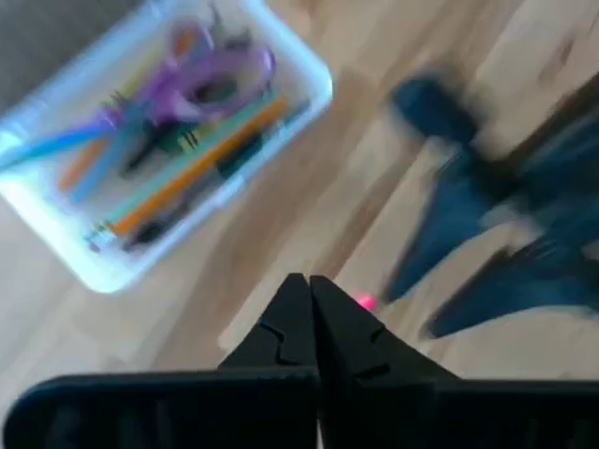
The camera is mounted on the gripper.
the spot at (x=4, y=409) camera range (metres):
0.268
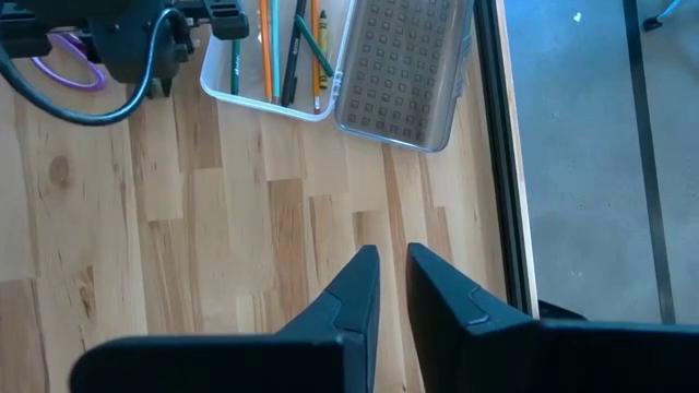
the spot at (x=585, y=300) camera range (metres):
1.435
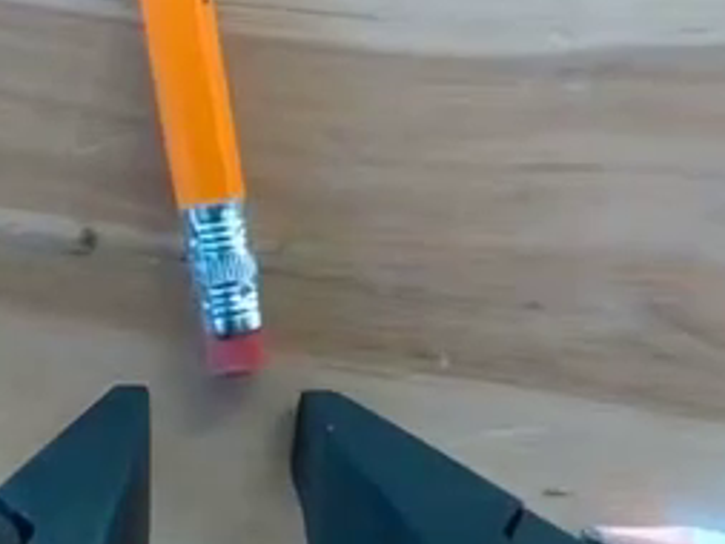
the spot at (x=147, y=350) camera range (metres):
0.111
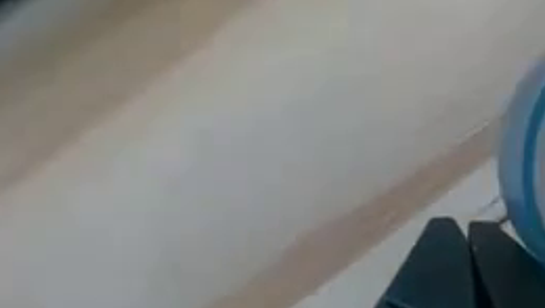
the spot at (x=269, y=235) camera range (metres):
0.144
